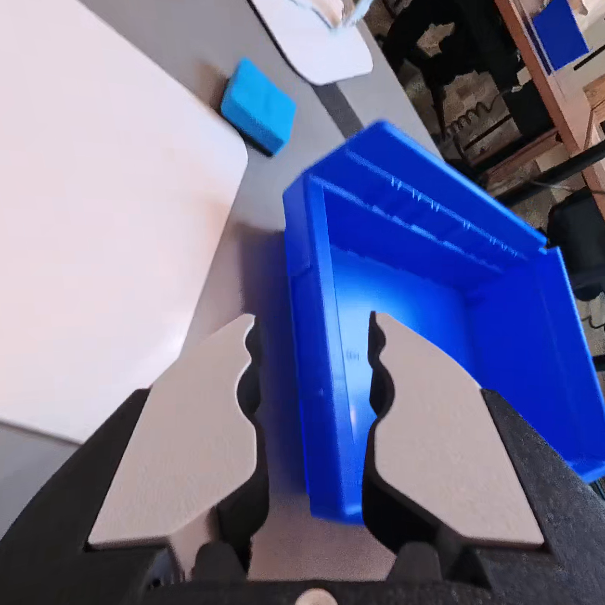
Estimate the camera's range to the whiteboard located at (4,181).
190 millimetres
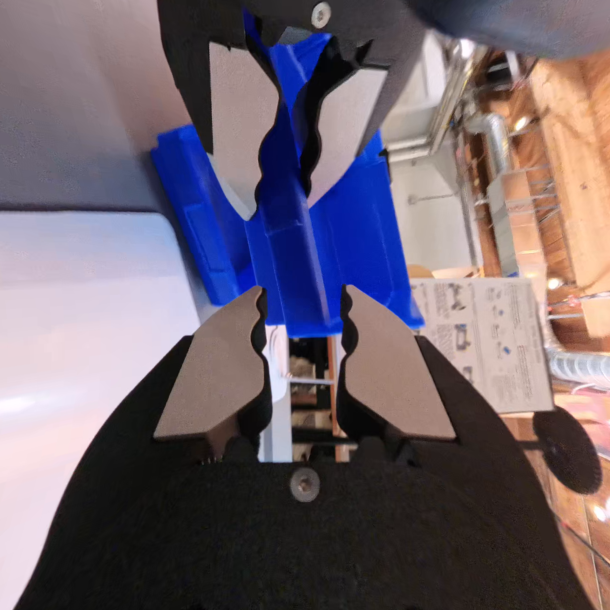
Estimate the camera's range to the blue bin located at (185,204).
264 millimetres
